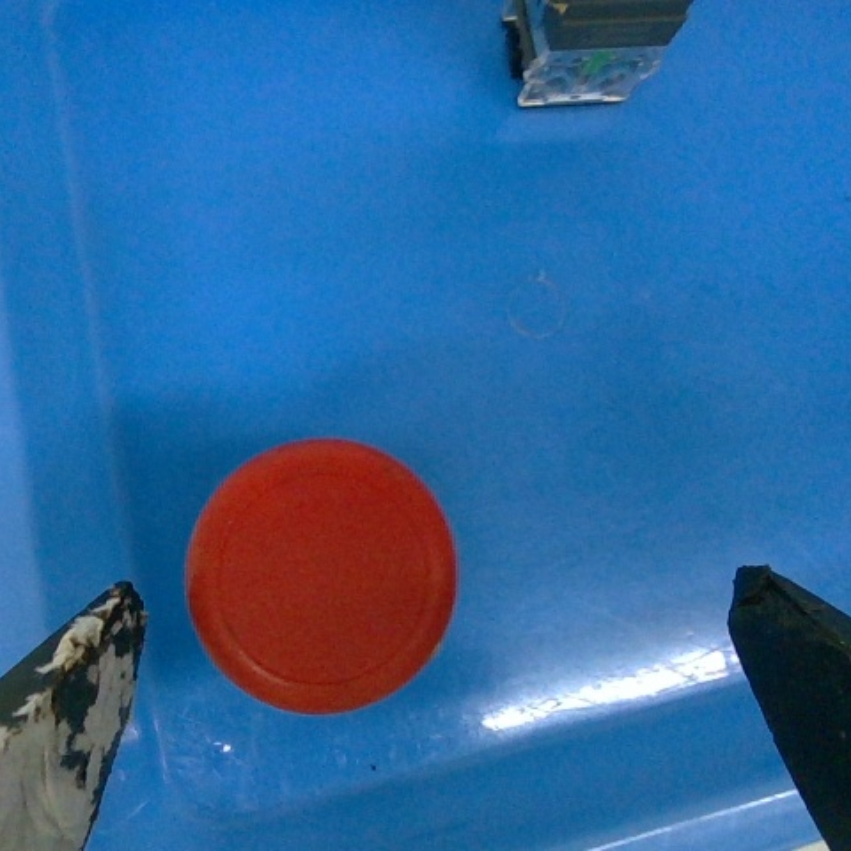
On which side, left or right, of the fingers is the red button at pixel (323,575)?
left

